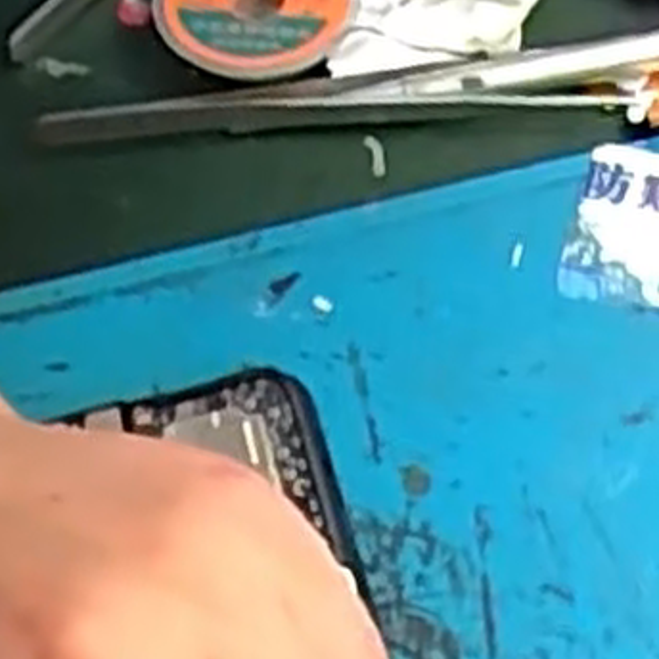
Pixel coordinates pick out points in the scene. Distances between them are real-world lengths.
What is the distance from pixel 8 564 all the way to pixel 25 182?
14.3 centimetres

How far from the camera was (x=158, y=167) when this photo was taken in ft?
1.074

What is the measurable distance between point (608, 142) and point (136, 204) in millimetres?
102

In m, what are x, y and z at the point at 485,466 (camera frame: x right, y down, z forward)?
(0.029, 0.025, 0.279)

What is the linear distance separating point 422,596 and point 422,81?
0.115 meters

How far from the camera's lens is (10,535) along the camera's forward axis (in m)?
0.204

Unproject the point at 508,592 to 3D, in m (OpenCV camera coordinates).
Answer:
(0.032, 0.046, 0.265)

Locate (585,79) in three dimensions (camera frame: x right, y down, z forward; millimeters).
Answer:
(56, -55, 322)

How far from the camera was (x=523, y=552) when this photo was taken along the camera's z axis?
268 millimetres

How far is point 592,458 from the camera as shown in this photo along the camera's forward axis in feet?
0.910

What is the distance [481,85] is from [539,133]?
16mm

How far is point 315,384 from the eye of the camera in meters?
0.291

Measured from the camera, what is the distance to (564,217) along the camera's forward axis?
1.006 ft

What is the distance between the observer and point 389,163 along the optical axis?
0.323 metres

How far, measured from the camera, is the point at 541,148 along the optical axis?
318 millimetres

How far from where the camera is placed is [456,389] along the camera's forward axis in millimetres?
288
